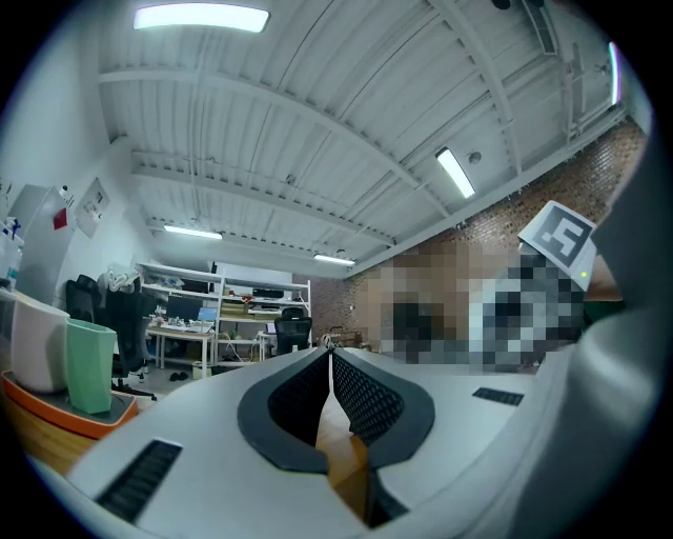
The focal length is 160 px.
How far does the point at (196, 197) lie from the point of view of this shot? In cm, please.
~207.0 centimetres
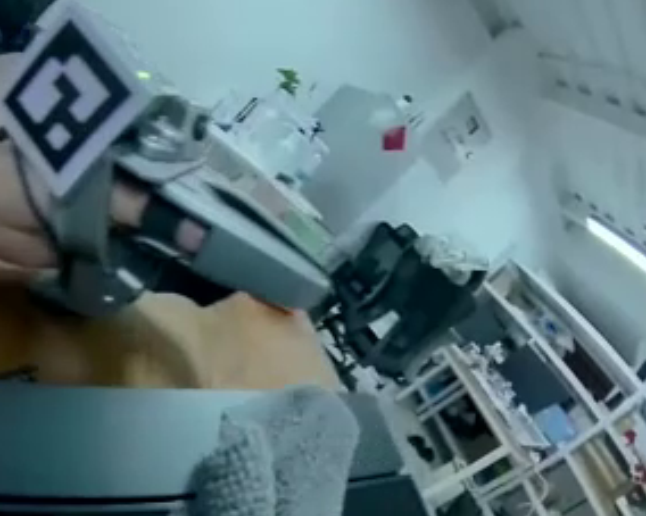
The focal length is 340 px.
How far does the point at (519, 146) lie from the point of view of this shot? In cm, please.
~299.8 centimetres
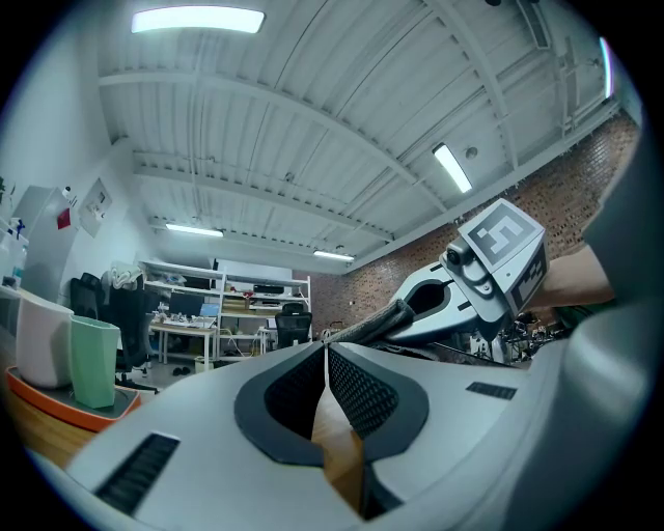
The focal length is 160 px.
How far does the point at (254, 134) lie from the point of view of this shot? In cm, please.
~151.8 centimetres
